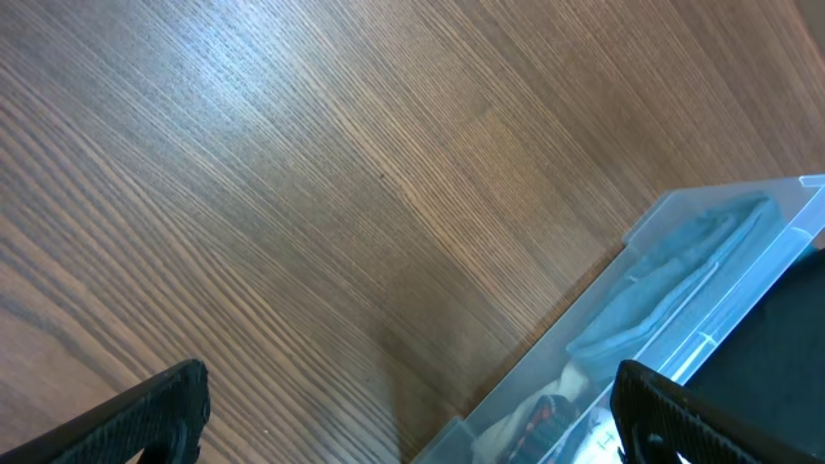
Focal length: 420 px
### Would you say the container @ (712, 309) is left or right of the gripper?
Right

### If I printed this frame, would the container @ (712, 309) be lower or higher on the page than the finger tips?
Higher

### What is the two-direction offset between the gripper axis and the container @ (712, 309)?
16.1cm to the right, 6.3cm down

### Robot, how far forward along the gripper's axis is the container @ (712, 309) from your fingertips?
11.2cm

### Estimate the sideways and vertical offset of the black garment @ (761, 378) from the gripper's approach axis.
21.8cm to the right, 12.4cm down

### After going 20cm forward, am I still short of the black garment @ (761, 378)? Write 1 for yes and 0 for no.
0

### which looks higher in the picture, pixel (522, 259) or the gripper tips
Pixel (522, 259)

